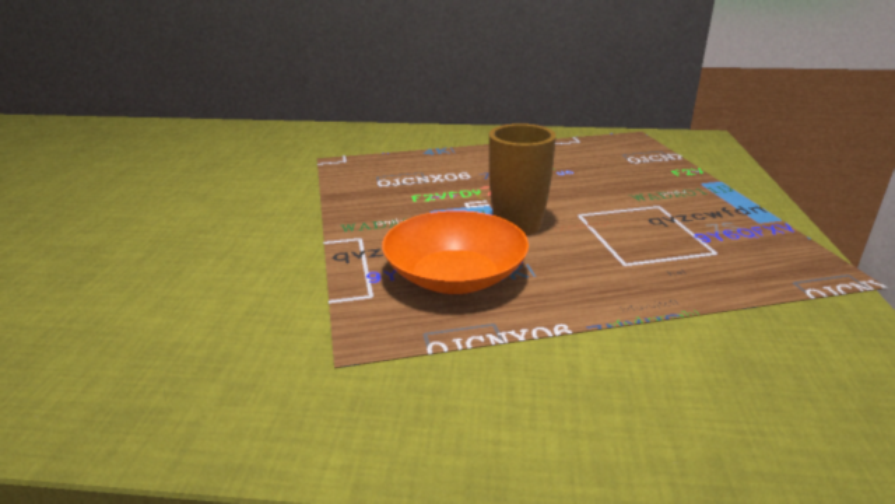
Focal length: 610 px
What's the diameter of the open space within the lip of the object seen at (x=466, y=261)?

4 inches.

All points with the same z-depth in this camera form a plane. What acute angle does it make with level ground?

61 deg.

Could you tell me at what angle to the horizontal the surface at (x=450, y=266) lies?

0 deg.

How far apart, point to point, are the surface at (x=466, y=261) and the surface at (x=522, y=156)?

4 inches.

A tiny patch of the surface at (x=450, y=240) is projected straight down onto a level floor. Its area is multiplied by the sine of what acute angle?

50 deg.

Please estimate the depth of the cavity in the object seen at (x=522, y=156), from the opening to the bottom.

3 inches.

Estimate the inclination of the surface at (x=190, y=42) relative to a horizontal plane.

90 deg.

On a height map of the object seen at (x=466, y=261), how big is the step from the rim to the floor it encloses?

1 inch.

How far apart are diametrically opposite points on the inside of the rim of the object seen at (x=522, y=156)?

2 inches.

